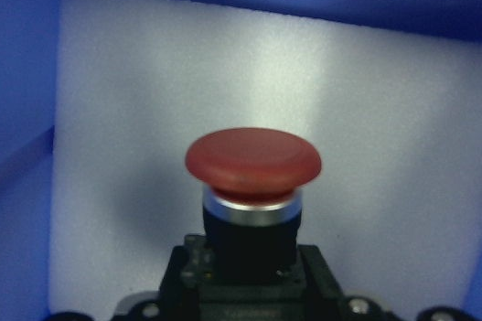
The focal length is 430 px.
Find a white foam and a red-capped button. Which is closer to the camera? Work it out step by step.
White foam: at (401, 111), depth ~ 16.2 cm
Red-capped button: at (251, 164), depth ~ 12.8 cm
Depths: 12.8 < 16.2
Answer: red-capped button
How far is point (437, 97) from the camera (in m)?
0.161
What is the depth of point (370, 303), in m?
0.114
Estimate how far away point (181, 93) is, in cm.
16.0
